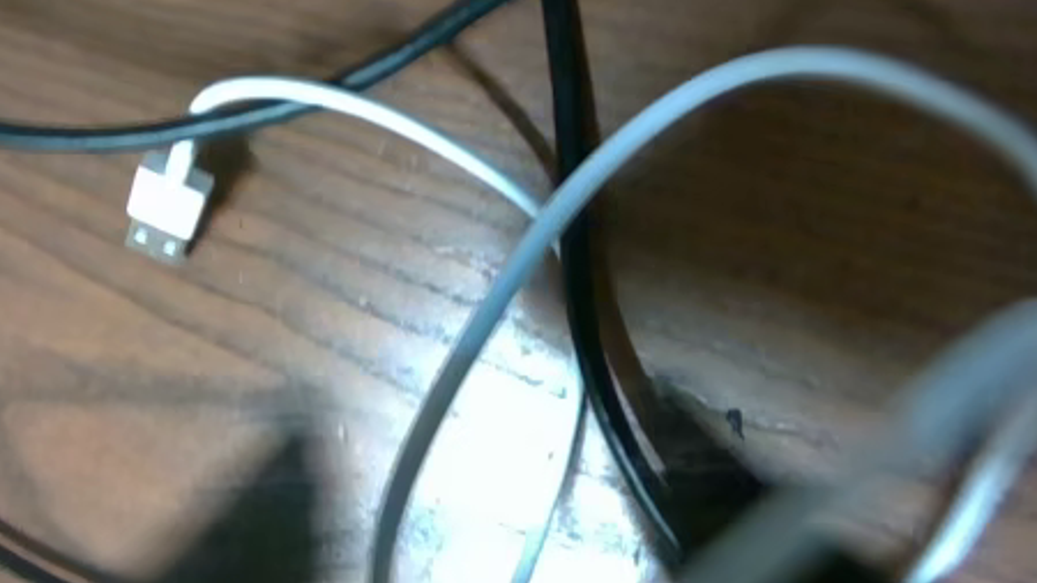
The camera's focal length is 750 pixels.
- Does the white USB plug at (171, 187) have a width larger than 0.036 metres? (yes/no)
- no
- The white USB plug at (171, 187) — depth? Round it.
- roughly 15 centimetres
